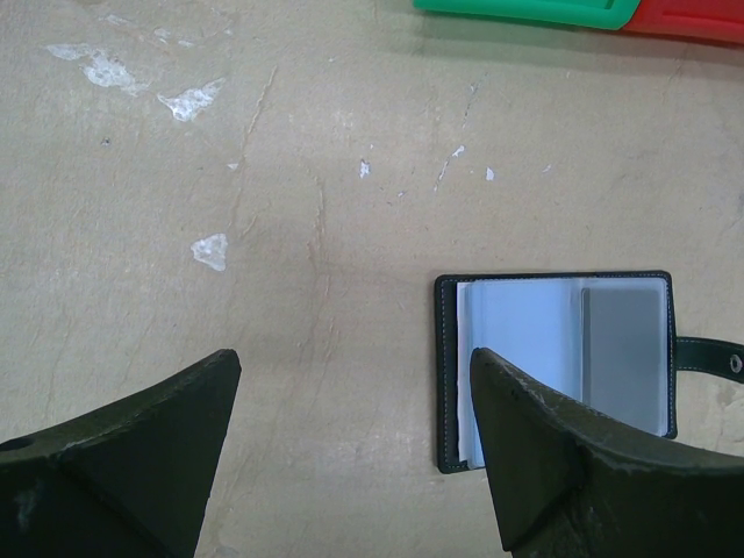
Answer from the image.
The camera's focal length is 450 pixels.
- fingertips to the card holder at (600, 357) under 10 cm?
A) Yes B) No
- B
